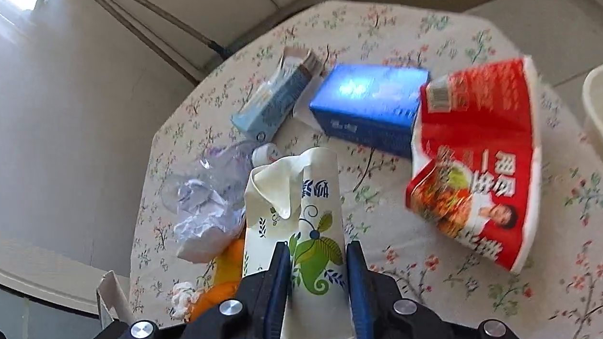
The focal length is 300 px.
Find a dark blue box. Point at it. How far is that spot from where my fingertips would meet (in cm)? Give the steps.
Where the fingertips would meet: pixel (320, 261), depth: about 12.9 cm
Dark blue box: pixel (367, 105), depth: about 23.1 cm
Ahead = object depth - fingertip depth = 23.1 - 12.9 = 10.2 cm
Right of the fingertips: about 3.9 cm
Down from the fingertips: about -9.6 cm
Total distance = sqrt(ahead^2 + right^2 + down^2) = sqrt(10.2^2 + 3.9^2 + (-9.6)^2) = 14.5 cm
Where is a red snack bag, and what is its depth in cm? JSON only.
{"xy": [477, 151], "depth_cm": 17.8}
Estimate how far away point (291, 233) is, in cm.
13.2
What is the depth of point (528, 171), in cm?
15.4
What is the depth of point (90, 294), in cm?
34.4
